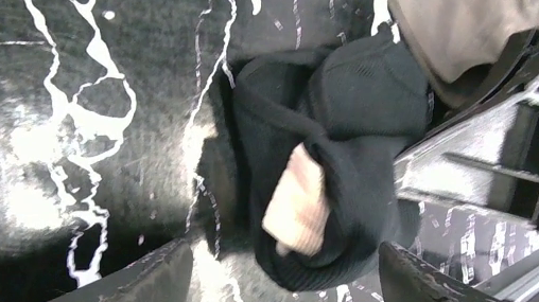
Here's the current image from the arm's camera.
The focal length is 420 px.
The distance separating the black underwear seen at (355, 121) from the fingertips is 3.0 in.
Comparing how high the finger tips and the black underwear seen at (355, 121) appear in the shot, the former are lower.
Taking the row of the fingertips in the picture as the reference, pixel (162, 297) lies below it.
